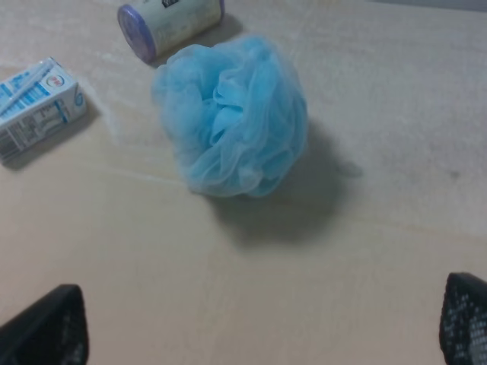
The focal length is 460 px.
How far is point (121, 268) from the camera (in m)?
0.40
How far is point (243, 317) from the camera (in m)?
0.37
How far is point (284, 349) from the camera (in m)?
0.35
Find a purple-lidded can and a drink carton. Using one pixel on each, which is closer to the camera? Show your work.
Purple-lidded can: at (168, 23), depth: about 53.7 cm
Drink carton: at (34, 106), depth: about 47.0 cm
Comparison: 47.0 < 53.7
Closer to the camera: drink carton
